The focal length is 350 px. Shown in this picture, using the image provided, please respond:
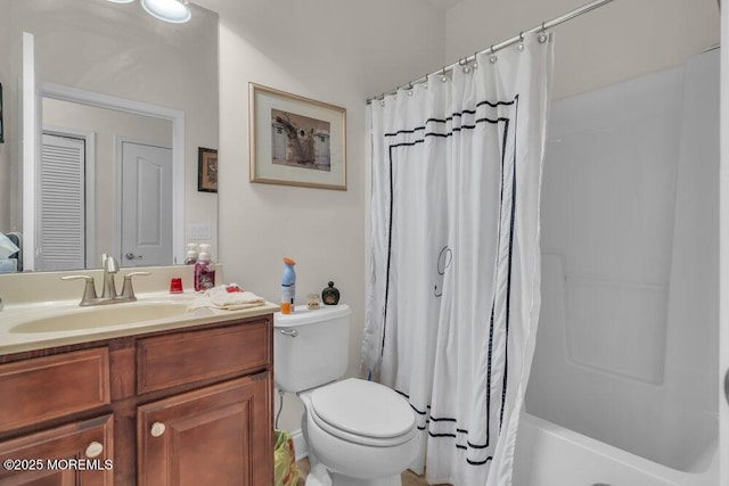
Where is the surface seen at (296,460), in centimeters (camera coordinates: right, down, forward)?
(-35, 113, 180)

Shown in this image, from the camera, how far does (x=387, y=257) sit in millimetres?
1902

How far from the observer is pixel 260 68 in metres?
1.65

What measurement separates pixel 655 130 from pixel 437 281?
46.2 inches

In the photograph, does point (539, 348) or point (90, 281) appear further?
point (539, 348)

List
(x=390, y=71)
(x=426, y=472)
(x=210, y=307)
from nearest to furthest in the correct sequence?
(x=210, y=307), (x=426, y=472), (x=390, y=71)

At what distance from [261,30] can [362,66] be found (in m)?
0.62

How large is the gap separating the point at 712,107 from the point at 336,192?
1.67 m

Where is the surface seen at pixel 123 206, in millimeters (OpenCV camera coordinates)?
(-951, -144, 1362)

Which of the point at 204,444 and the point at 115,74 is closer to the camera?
the point at 204,444

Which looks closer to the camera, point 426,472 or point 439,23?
point 426,472

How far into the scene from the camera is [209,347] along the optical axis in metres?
1.01

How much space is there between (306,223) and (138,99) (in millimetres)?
888

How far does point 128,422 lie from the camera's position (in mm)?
890

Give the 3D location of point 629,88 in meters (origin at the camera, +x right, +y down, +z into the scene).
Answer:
(1.24, -0.73, 1.62)

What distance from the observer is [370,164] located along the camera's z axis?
2.05 metres

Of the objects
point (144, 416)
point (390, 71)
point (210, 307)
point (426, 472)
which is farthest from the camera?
point (390, 71)

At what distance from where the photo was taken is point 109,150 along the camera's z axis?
1.33 m

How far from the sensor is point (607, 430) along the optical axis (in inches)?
63.6

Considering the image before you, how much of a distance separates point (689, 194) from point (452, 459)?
1.52 m

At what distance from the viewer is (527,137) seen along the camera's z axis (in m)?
1.30

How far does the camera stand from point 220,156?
5.08 feet

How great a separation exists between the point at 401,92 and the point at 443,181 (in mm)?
557
